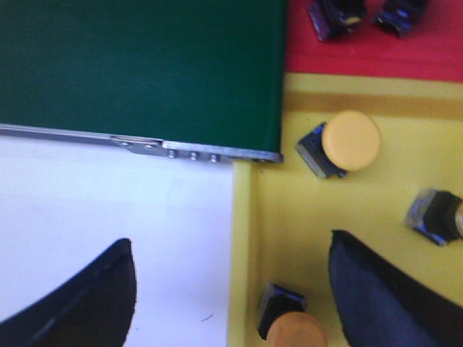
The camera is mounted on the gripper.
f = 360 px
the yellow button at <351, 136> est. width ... 3.7 centimeters
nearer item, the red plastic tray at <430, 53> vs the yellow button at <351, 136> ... The yellow button
